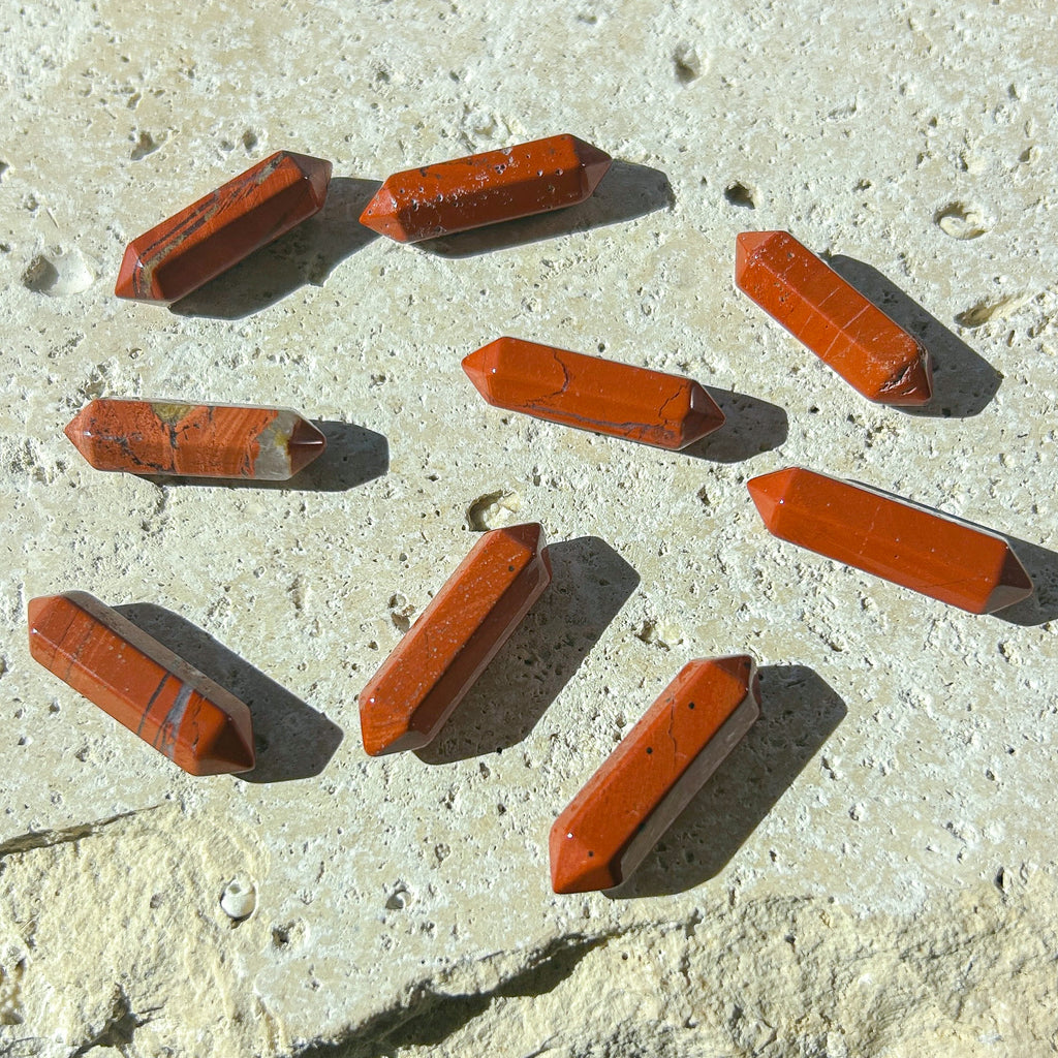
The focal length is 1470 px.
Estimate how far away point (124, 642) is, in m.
0.16
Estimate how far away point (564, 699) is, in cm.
16.1
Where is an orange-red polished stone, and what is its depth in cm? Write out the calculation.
Pixel: (891, 538)
Edge pixels: (747, 484), (1030, 591)
Size in pixels = sqrt((1030 - 747)^2 + (591 - 484)^2) = 303 px
Real size ≈ 3.2 cm
Depth = focal length * real size / size in pixels = 1470 * 3.2 / 303 = 15.5 cm
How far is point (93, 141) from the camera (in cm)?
18.5
